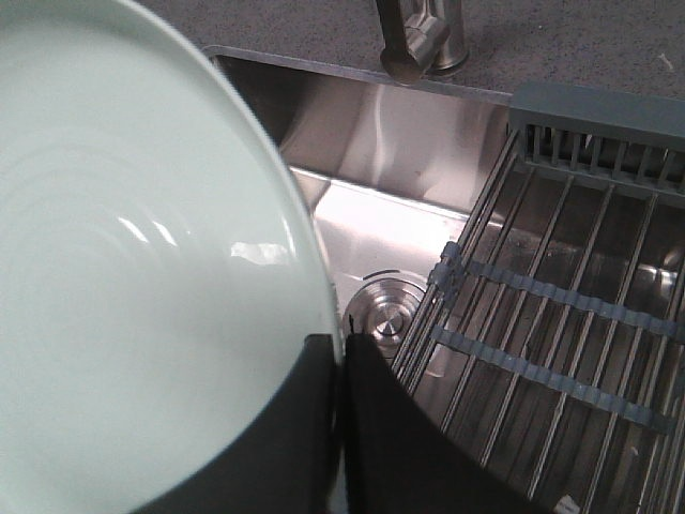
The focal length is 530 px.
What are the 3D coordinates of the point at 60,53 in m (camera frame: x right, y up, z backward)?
(-0.081, 0.054, -0.155)

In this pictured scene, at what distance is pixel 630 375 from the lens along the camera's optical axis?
392 mm

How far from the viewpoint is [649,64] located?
1.438 ft

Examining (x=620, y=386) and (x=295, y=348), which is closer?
(x=295, y=348)

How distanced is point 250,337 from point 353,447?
67 mm

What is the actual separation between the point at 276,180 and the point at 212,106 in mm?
28

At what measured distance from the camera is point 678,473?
0.307 m

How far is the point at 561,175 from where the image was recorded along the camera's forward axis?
50.1 centimetres

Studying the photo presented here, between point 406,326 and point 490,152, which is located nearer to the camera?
point 490,152

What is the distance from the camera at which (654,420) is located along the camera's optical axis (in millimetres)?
371

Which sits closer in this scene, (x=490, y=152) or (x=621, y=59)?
(x=621, y=59)

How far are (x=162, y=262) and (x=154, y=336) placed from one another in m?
0.022

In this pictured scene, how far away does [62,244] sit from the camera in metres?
0.159

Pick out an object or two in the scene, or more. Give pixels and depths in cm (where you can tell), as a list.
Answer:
- plate (130, 267): 15.6 cm
- drying rack (578, 277)

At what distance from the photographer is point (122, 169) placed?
15.7cm

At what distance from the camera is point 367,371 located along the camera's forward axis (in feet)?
0.321

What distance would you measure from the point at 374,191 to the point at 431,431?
643mm

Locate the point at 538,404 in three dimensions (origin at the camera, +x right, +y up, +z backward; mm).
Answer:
(163, -135, -441)
